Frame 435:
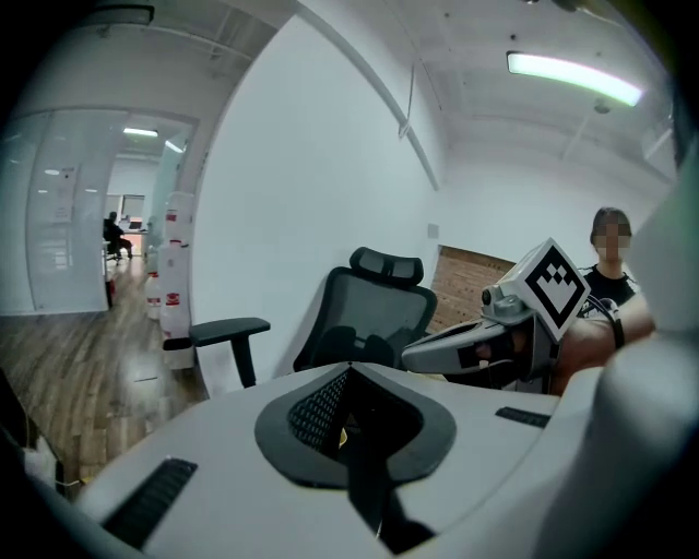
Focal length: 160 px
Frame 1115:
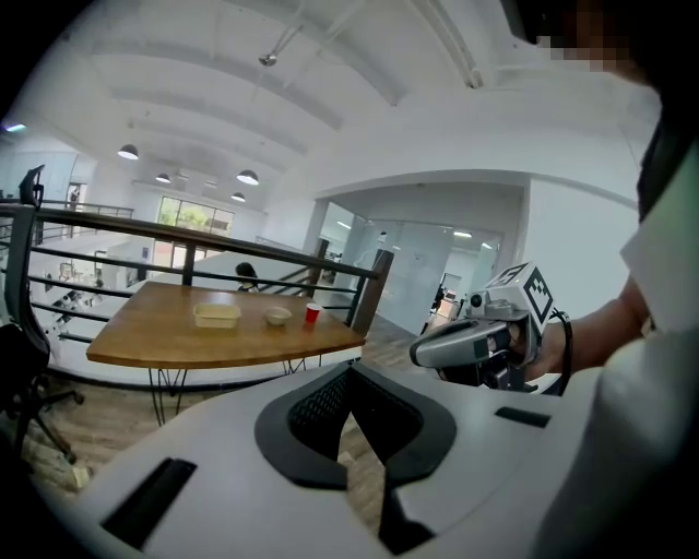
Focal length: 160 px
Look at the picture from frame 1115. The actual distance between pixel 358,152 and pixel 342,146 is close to 0.65 meters.
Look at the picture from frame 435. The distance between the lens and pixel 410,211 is 1.37 meters.
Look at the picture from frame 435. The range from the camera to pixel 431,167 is 1.41 meters.
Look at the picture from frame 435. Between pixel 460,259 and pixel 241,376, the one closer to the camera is pixel 241,376.
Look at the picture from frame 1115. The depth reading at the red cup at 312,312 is 0.80 meters.
